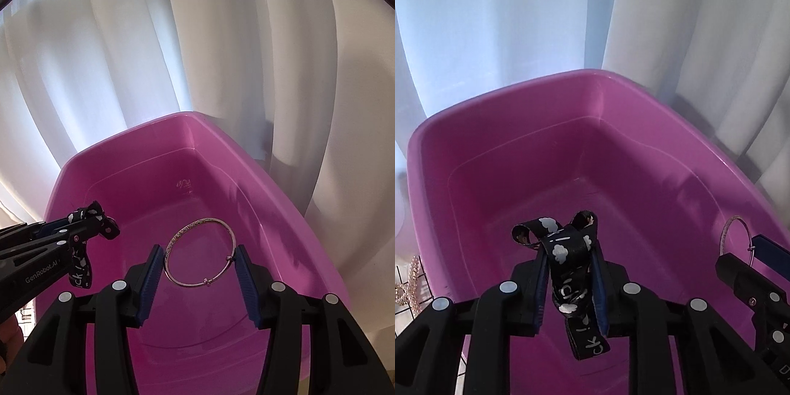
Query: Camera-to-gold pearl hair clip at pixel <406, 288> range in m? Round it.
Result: approx. 0.21 m
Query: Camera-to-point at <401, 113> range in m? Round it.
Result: approx. 0.13 m
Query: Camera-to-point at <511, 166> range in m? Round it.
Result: approx. 0.27 m
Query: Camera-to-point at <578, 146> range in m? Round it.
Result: approx. 0.32 m
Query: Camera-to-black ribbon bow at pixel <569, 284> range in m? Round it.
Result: approx. 0.11 m
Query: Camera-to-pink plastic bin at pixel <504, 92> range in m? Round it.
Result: approx. 0.19 m
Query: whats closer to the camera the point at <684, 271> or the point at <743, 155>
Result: the point at <743, 155>
